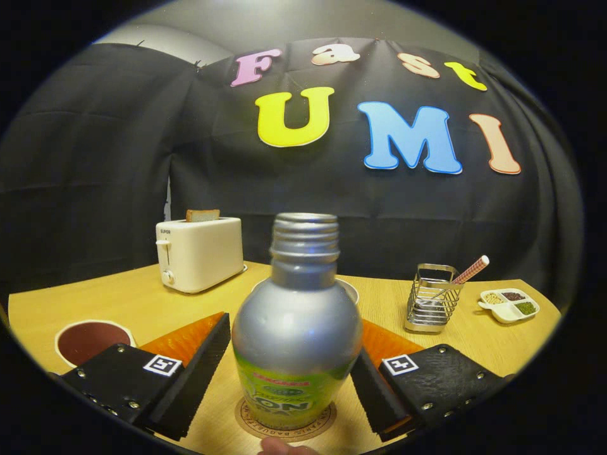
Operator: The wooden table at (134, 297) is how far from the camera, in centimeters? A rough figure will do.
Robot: about 30 cm
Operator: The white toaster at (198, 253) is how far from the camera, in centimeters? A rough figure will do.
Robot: about 38 cm
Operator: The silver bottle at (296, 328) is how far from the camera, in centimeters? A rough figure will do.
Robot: about 8 cm
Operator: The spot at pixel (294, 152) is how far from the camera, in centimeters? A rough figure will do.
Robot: about 64 cm
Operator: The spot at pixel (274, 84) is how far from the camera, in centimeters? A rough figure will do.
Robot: about 66 cm
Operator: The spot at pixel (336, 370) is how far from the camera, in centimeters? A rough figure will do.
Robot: about 7 cm
